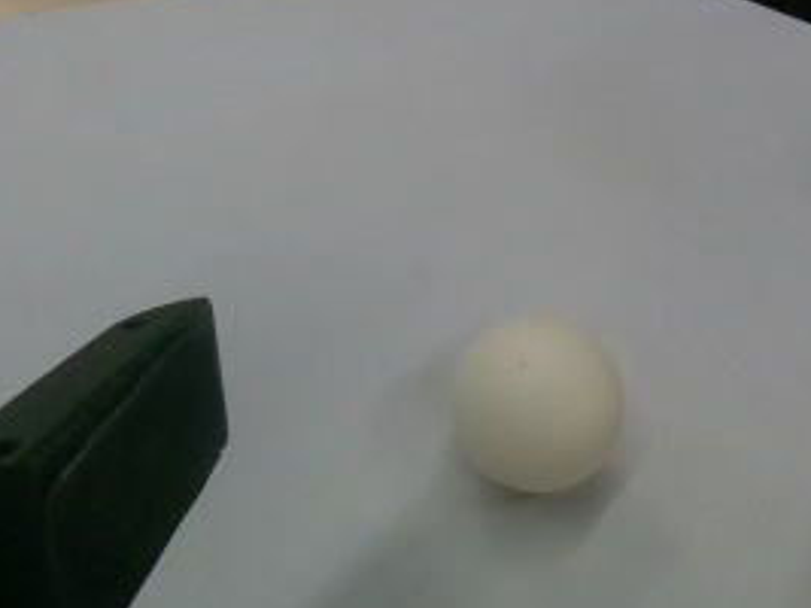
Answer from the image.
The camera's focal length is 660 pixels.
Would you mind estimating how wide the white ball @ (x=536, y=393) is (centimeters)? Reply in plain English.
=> For the white ball @ (x=536, y=393), the width is 3.6 cm.
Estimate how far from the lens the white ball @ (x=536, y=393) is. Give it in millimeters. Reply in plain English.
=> The white ball @ (x=536, y=393) is at a depth of 136 mm.
